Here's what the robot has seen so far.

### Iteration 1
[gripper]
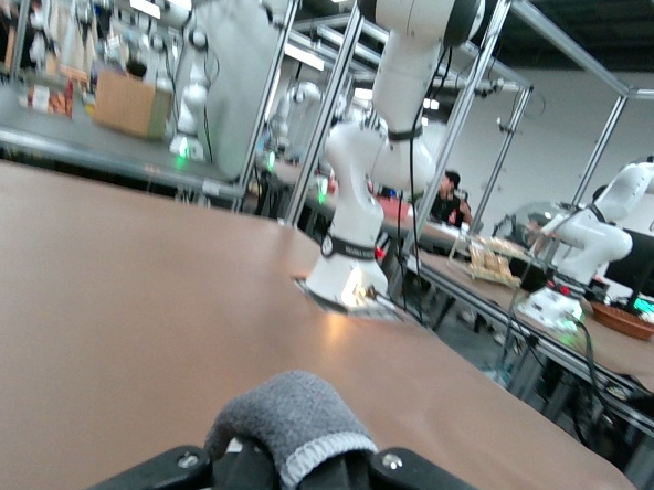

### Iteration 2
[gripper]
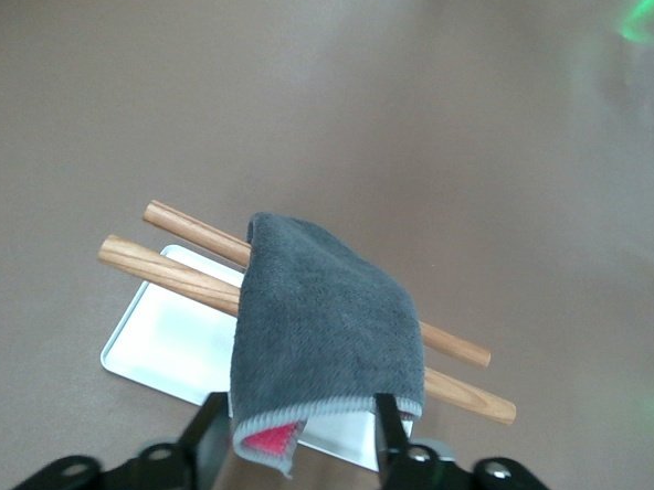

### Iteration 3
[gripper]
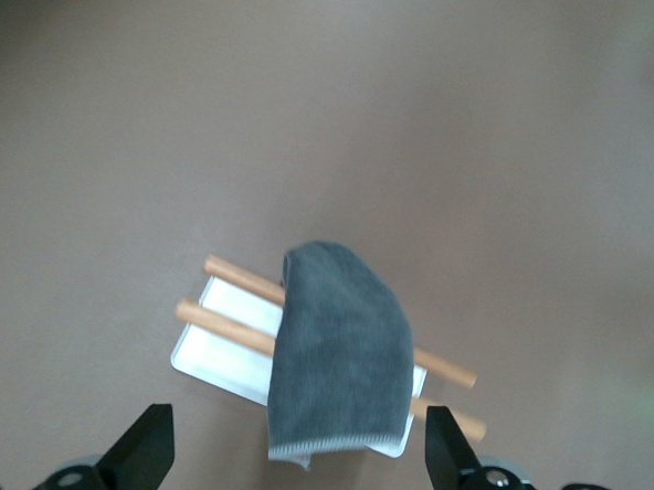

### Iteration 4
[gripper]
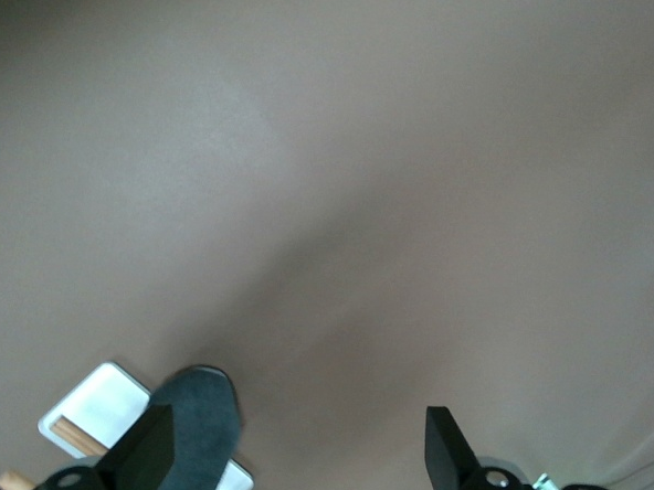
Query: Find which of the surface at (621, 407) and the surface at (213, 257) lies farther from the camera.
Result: The surface at (621, 407).
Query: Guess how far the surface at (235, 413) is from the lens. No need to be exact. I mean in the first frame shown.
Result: Approx. 0.12 metres.
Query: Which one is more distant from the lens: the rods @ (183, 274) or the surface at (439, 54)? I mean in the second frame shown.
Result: The surface at (439, 54).
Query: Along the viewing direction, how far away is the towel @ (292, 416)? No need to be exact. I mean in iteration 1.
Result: Approx. 0.12 metres.
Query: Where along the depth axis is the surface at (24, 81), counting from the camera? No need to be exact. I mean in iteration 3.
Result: Approx. 0.43 metres.
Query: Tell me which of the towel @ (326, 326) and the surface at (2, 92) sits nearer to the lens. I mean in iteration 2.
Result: The towel @ (326, 326).
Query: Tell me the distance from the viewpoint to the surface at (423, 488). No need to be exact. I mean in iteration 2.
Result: Approx. 0.10 metres.
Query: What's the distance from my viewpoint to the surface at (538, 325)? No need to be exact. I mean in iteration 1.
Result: Approx. 1.47 metres.
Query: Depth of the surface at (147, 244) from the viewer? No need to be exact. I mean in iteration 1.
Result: Approx. 0.98 metres.
